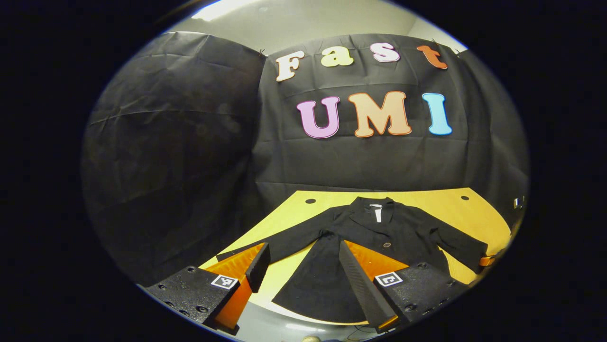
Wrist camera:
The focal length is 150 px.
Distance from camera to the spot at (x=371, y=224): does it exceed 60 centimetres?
No.

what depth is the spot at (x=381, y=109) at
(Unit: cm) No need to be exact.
58 centimetres.

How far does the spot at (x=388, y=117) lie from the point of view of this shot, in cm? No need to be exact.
58 centimetres.

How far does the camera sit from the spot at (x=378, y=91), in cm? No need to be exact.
56 centimetres.

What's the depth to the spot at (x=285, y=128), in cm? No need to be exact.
82 centimetres.

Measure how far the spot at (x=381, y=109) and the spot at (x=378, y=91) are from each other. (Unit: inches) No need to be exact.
4 inches.

